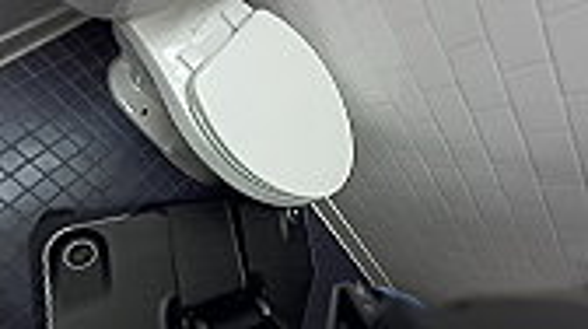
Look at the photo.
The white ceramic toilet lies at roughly 59.8 cm from the camera.
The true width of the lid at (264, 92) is 41.0 cm.
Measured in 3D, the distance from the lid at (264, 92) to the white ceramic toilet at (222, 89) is 9.8 cm.
